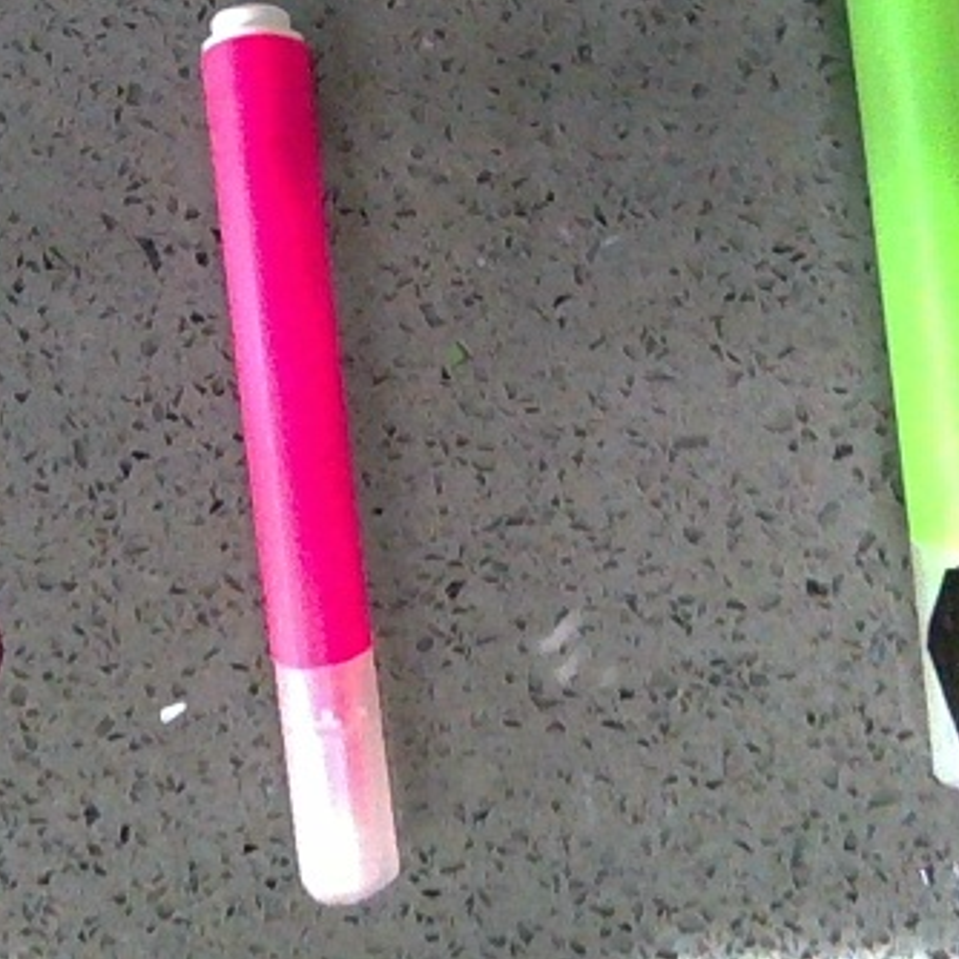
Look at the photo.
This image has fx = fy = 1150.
How far must I push the gripper forward so the fingertips line up with the pink pen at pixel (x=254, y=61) in centimetres? 8.4cm ahead.
The pink pen: left or right of the hand? Easy: left.
In the eye-in-hand camera, how far vertically is the pink pen from the gripper's approach line in centimetres? 2.2cm up relative to the gripper axis.
